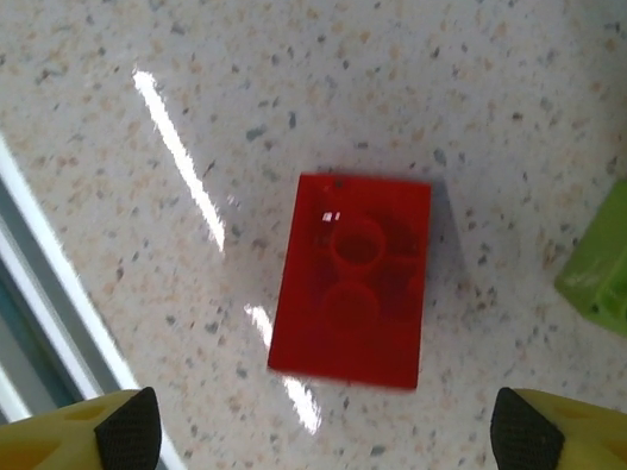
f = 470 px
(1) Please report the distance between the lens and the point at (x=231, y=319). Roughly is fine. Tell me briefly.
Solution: The camera is separated from the point at (x=231, y=319) by 14 cm.
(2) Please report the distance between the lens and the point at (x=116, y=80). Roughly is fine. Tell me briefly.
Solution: The camera is separated from the point at (x=116, y=80) by 12 cm.
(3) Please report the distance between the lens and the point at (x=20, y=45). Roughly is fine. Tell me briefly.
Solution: The camera is separated from the point at (x=20, y=45) by 12 cm.
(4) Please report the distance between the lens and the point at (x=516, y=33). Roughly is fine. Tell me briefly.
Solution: The camera is separated from the point at (x=516, y=33) by 11 cm.
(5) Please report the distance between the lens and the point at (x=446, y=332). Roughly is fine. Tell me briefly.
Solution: The camera is separated from the point at (x=446, y=332) by 13 cm.
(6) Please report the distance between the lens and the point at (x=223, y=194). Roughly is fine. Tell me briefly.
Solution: The camera is separated from the point at (x=223, y=194) by 13 cm.
